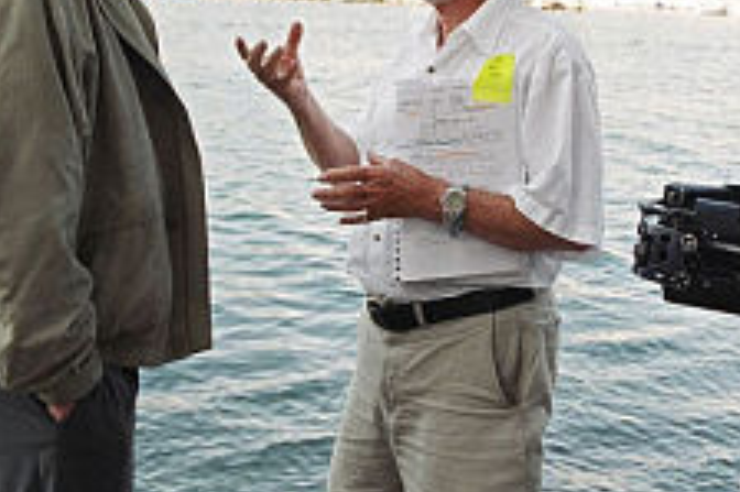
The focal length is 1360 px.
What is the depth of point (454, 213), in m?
2.578
